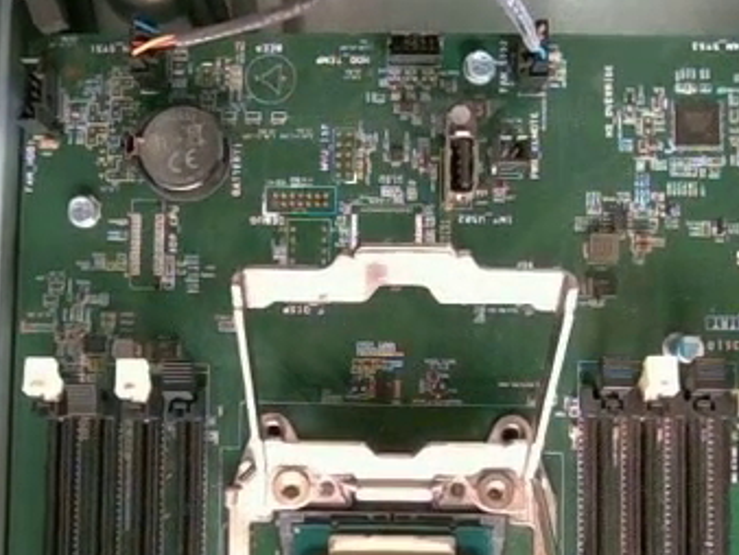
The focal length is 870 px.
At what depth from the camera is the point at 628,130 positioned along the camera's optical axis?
0.691 feet

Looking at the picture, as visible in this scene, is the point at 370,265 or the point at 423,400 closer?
the point at 370,265

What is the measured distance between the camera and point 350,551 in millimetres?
191

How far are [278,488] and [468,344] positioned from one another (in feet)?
0.182

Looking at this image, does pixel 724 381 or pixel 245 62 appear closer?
pixel 724 381

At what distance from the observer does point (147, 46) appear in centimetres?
19.2

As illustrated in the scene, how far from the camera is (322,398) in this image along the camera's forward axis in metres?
0.202

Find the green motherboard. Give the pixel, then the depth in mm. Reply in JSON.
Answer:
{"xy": [366, 125], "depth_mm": 211}

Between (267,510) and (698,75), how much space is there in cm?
14.5

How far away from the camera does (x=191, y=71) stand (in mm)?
212

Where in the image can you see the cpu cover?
(399, 285)

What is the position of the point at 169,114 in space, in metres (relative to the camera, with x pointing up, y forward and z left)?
(0.038, 0.203, 0.047)

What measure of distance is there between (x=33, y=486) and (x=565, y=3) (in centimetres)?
18.0

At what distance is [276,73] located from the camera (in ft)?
0.698

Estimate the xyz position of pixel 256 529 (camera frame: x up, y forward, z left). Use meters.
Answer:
(-0.059, 0.197, 0.026)

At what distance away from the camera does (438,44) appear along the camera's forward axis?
0.208 m

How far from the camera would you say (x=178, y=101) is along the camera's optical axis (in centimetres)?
21.1

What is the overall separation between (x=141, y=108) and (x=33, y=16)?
31 millimetres
